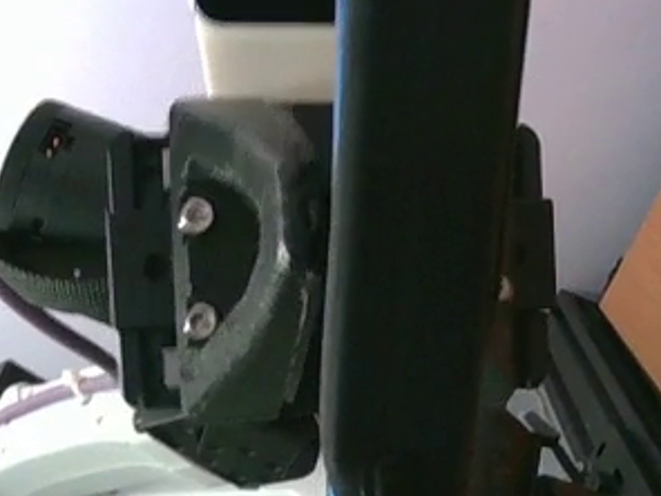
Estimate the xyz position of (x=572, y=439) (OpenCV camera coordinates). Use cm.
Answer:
(16.2, 12.7, 56.7)

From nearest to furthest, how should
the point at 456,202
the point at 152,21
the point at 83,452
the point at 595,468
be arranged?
the point at 456,202 < the point at 83,452 < the point at 595,468 < the point at 152,21

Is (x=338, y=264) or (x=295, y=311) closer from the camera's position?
(x=338, y=264)

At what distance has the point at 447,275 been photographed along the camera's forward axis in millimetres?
66

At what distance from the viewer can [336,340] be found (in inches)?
2.68

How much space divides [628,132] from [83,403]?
45.6 centimetres

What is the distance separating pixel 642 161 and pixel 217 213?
562mm

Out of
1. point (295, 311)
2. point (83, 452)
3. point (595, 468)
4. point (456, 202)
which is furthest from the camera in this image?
point (595, 468)

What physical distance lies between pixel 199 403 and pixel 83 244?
0.359 ft

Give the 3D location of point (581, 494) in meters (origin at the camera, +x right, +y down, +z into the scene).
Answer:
(0.124, 0.121, 0.414)

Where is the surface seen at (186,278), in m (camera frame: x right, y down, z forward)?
(-0.029, 0.007, 0.182)

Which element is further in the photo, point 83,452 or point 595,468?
point 595,468

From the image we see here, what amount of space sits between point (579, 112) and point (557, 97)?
21mm

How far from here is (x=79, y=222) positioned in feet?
0.869

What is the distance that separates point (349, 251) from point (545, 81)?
0.627 metres

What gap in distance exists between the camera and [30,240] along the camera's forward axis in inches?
10.48

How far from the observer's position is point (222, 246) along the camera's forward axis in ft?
0.591

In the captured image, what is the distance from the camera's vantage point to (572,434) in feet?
1.867

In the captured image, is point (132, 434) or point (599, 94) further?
point (599, 94)

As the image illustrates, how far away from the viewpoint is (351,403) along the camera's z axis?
68 mm

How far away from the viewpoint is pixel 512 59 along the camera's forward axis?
65 millimetres

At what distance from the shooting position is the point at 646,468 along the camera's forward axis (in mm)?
455

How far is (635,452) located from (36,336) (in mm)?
491
